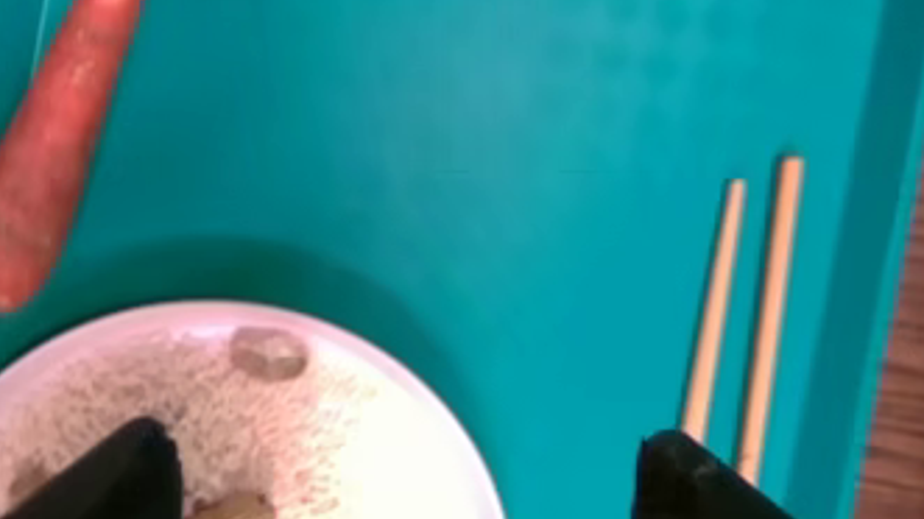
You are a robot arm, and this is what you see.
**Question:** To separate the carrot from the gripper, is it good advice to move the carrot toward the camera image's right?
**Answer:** No.

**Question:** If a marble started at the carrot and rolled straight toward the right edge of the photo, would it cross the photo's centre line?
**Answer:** Yes.

